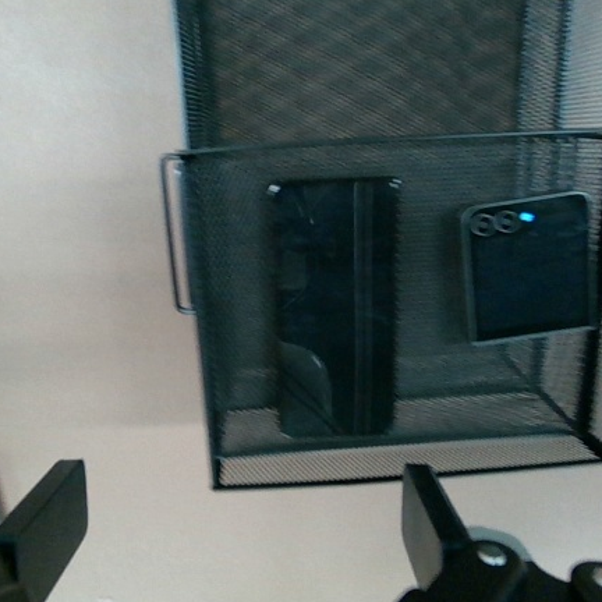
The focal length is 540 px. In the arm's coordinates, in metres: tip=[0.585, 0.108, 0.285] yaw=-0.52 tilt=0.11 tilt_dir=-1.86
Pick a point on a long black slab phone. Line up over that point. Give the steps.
Long black slab phone: pixel (337, 305)
Where the gripper would land: (259, 275)
Error right in the image ≈ 0.047 m
Error up in the image ≈ 0.010 m (as if seen from straight overhead; perspective puts the point's pixel below the landing spot)
Image right, in the arm's axes = (cos(yaw), sin(yaw)) = (cos(-0.52), sin(-0.52)) = (0.868, -0.497)
Image up, in the arm's axes = (-sin(yaw), cos(yaw)) = (0.497, 0.868)
Move = error right × image right + error up × image up = 0.047 × (0.868, -0.497) + 0.010 × (0.497, 0.868) = (0.046, -0.015) m
Goal = tip + move = (0.585, 0.108) + (0.046, -0.015) = (0.631, 0.093) m
Distance to move = √(0.046² + (-0.015)²) = 0.048 m
Already lined up (within 0.02 m)? 0.048 ≥ 0.02, so no
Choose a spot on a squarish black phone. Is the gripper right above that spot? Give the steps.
Squarish black phone: pixel (530, 266)
Where the gripper would land: (259, 275)
Error right in the image ≈ 0.155 m
Error up in the image ≈ 0.033 m
Image right, in the arm's axes = (cos(yaw), sin(yaw)) = (cos(-0.52), sin(-0.52)) = (0.868, -0.497)
Image up, in the arm's axes = (-sin(yaw), cos(yaw)) = (0.497, 0.868)
Move = error right × image right + error up × image up = 0.155 × (0.868, -0.497) + 0.033 × (0.497, 0.868) = (0.151, -0.048) m
Goal = tip + move = (0.585, 0.108) + (0.151, -0.048) = (0.736, 0.060) m
Distance to move = √(0.151² + (-0.048)²) = 0.158 m
Lined up (within 0.02 m)? 0.158 ≥ 0.02, so no
